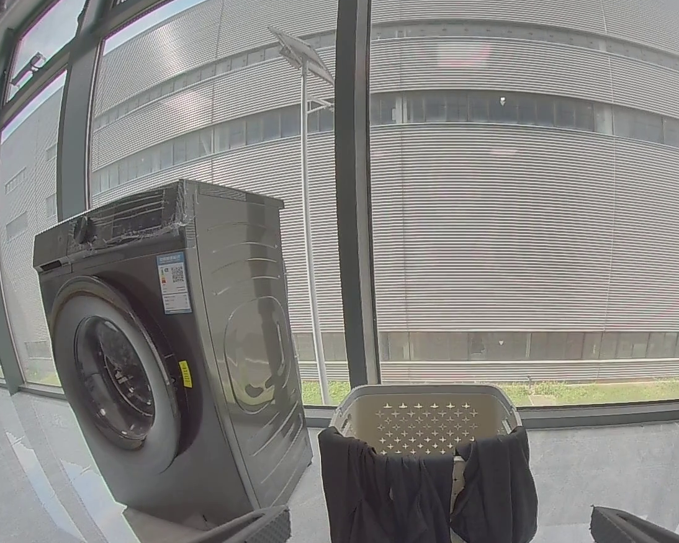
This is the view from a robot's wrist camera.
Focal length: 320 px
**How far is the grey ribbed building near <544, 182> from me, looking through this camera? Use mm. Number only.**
956

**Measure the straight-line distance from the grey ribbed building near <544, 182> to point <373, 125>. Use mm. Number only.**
610

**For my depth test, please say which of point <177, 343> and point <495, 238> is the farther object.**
point <495, 238>

